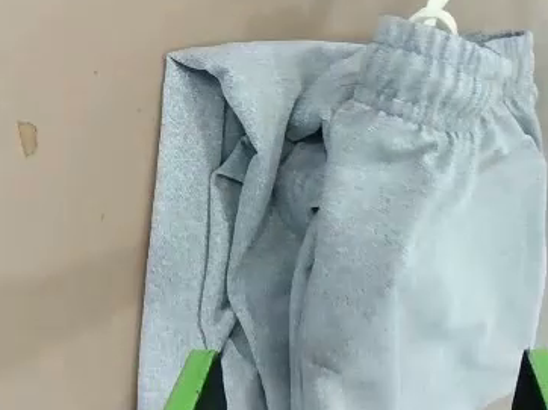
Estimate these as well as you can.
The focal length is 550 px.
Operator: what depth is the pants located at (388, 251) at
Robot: It's roughly 21.8 centimetres from the lens.
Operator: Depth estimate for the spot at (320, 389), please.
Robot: Roughly 22.6 centimetres from the viewpoint.
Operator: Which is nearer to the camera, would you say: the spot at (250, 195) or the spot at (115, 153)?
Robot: It's the spot at (115, 153).
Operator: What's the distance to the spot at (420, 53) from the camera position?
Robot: Somewhere near 21.3 centimetres.
